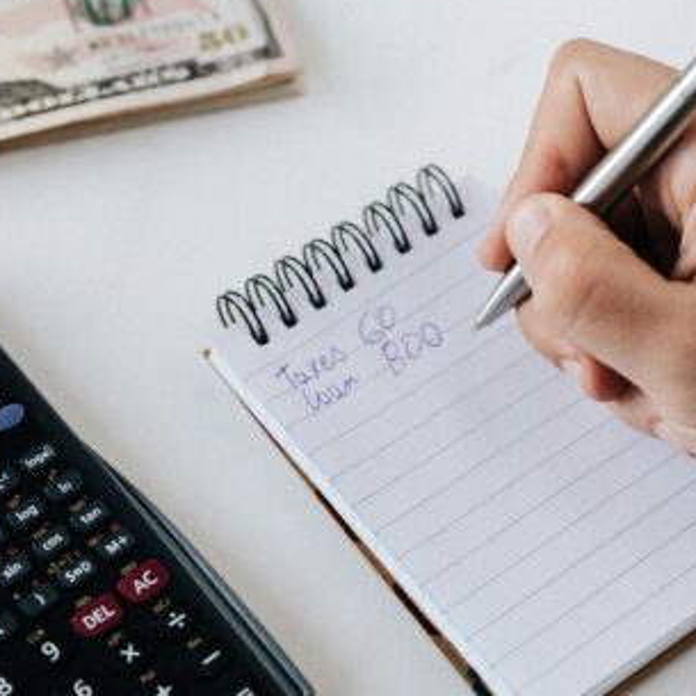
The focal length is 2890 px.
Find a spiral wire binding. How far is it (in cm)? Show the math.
Location: (336, 249)
Opposite edges: (224, 327), (452, 183)
Apparent size = √((452 - 224)² + (327 - 183)²) = 270 px
Physical size ≈ 6.5 cm
Distance from the camera = focal length · physical size / apparent size = 2890 · 6.5 / 270 = 69.6 cm
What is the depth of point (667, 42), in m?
0.74
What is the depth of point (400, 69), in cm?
74.4
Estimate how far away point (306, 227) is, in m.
0.71
